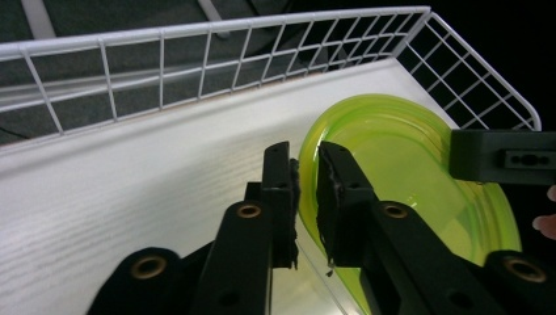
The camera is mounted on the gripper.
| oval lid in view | true |
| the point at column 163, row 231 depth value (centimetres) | 13.5 |
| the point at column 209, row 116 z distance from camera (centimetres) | 17.7 |
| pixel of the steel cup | can't see any steel cup |
